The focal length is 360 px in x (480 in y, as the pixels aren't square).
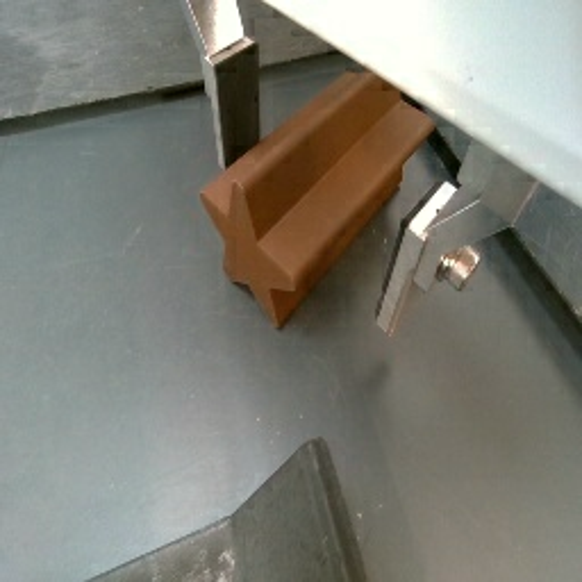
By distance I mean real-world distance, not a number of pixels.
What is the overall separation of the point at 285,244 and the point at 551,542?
0.116 metres

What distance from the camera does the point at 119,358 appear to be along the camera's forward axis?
0.149 meters

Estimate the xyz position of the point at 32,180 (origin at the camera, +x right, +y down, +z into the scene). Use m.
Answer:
(-0.145, -0.049, 0.203)

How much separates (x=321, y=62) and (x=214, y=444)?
0.705 ft

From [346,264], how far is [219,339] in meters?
0.066

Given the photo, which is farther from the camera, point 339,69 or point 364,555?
point 339,69

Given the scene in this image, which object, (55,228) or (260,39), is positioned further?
(260,39)

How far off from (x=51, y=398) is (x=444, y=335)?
0.537ft

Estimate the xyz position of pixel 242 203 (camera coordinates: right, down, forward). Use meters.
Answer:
(-0.015, -0.024, 0.125)

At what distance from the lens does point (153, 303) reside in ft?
0.532

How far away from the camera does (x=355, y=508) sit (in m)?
0.121

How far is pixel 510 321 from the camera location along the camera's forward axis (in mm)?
156

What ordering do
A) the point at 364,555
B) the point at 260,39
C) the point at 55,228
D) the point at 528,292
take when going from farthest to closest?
the point at 260,39 > the point at 55,228 > the point at 528,292 > the point at 364,555

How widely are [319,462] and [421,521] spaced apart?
5.2 centimetres

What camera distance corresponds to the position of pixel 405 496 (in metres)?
0.123

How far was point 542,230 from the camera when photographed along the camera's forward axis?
158mm

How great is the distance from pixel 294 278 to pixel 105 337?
88mm

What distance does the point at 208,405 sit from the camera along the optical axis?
0.456 feet

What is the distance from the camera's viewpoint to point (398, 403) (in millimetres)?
139

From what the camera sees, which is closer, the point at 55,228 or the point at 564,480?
the point at 564,480

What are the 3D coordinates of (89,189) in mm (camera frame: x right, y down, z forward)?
(-109, -44, 199)

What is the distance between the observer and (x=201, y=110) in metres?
0.234

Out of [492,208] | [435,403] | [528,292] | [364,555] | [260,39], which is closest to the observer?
[492,208]
